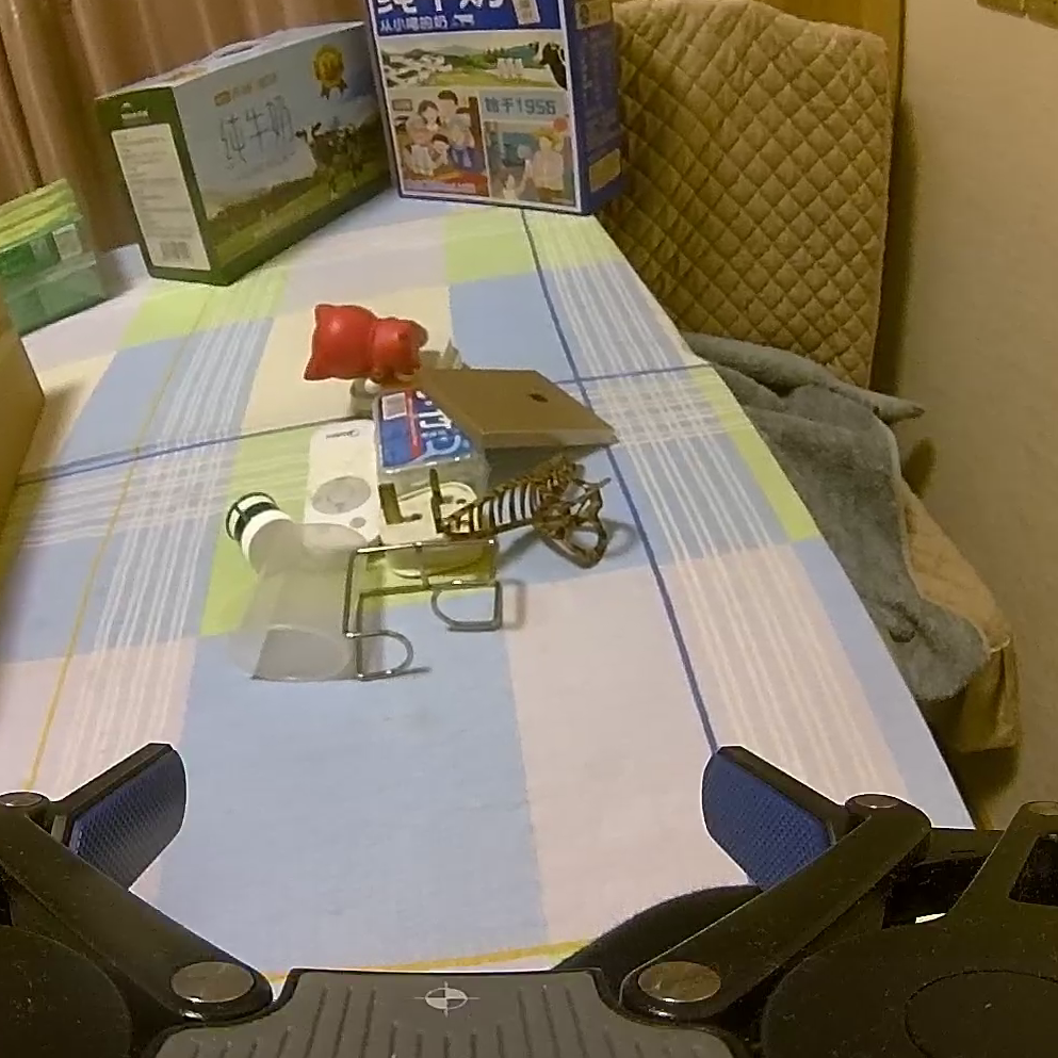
What is the distance between the cardboard box located at [497, 43] and the red figurine located at [354, 341], measured point to point?
approx. 39.3 centimeters
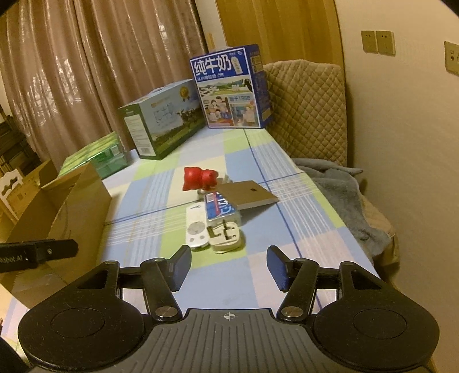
What is the distance between the red figurine located at [196, 178] and the white remote located at [196, 235], measured point to point?
approx. 11.9 centimeters
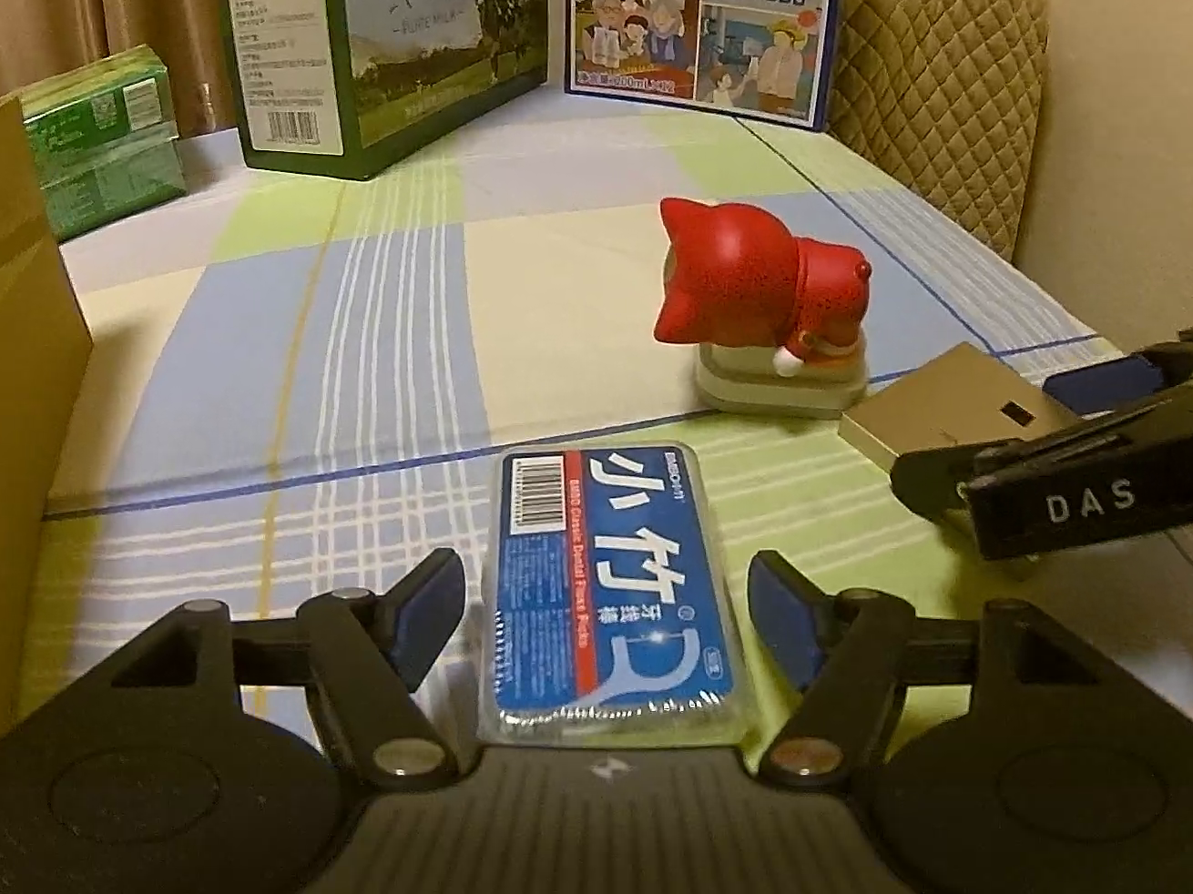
What is the distance between the cardboard box located at [381, 0] and the blue label located at [608, 613], measured point to point?
approx. 39.1 centimeters
